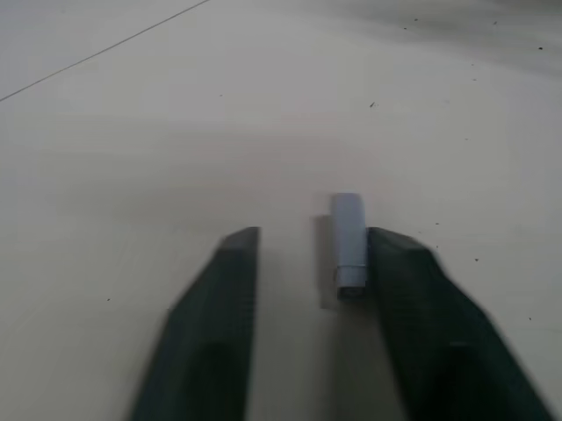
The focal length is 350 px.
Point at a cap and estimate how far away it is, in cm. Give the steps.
Pixel: (349, 239)
Edge pixels: (331, 246), (366, 244)
Apparent size = √((366 − 331)² + (246 − 244)²) = 35 px
Physical size ≈ 1.0 cm
Distance from the camera = focal length × physical size ÷ apparent size = 350 × 1.0 ÷ 35 = 10.0 cm
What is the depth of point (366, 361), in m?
0.080
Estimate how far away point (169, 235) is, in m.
0.102
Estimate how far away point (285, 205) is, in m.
0.113
